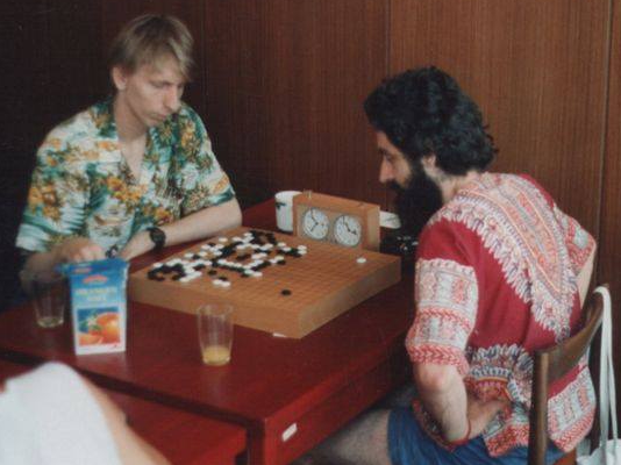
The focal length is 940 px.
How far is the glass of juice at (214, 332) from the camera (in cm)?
171.6
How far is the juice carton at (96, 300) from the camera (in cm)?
172.7
